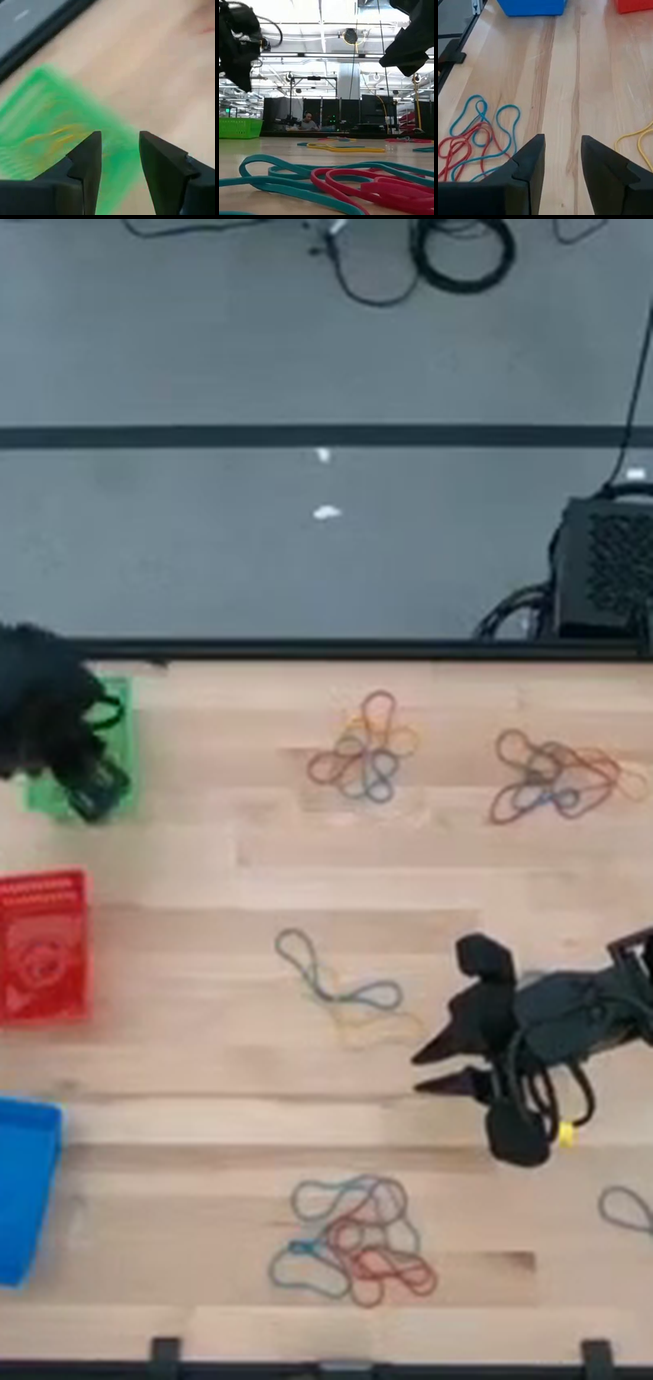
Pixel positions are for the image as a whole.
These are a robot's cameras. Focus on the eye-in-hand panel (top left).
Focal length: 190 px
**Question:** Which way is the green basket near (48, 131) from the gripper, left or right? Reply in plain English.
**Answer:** The green basket near (48, 131)? left.

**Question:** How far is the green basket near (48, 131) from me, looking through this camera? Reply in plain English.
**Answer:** 244 mm.

